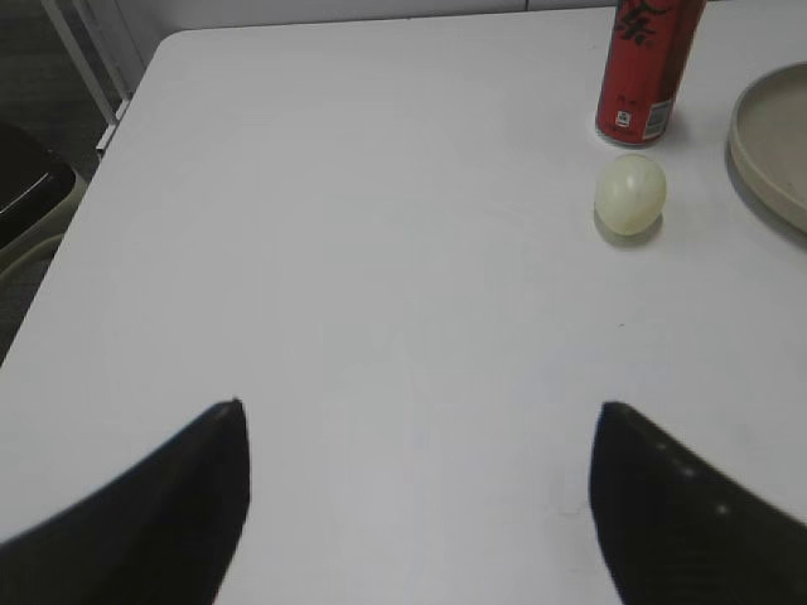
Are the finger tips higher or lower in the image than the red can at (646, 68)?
lower
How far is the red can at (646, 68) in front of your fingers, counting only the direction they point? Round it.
36 centimeters
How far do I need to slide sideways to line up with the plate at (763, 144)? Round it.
26 centimeters right
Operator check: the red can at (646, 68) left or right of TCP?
right
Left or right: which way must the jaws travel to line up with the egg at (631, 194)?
right
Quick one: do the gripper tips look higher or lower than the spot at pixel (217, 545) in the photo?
higher
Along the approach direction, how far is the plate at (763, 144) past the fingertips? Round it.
36 centimeters
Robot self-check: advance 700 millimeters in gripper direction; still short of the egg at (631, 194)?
no
